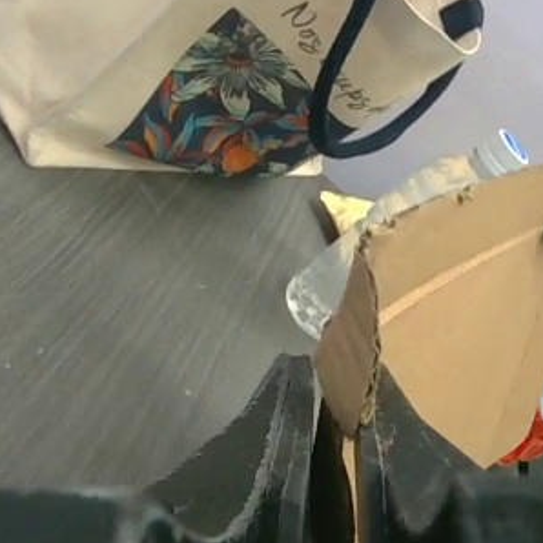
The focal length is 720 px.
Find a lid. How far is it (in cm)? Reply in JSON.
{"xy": [502, 153], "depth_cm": 47.3}
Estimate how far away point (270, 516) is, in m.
0.068
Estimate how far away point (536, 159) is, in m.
0.756
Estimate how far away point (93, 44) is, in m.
0.442
